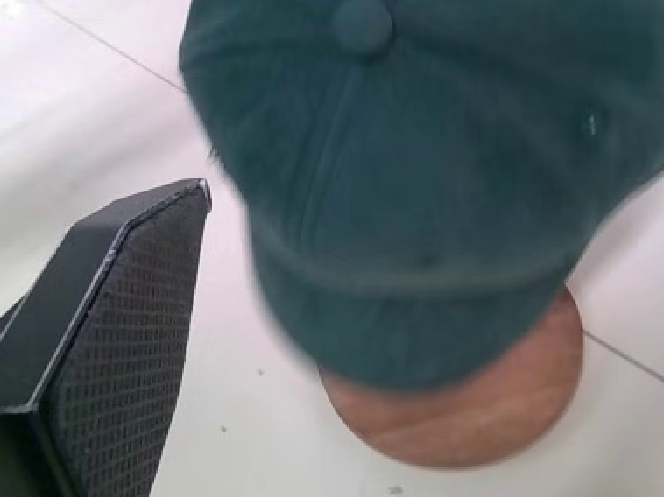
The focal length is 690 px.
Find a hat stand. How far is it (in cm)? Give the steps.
Position in the image: (480, 420)
Edge pixels: (355, 434), (583, 357)
Apparent size = sqrt((583 - 355)**2 + (434 - 357)**2) = 241 px
Actual size ~ 12.3 cm
Depth = focal length * actual size / apparent size = 690 * 12.3 / 241 = 35.2 cm
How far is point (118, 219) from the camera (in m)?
0.08
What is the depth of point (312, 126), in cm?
16.1
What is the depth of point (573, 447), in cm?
32.8
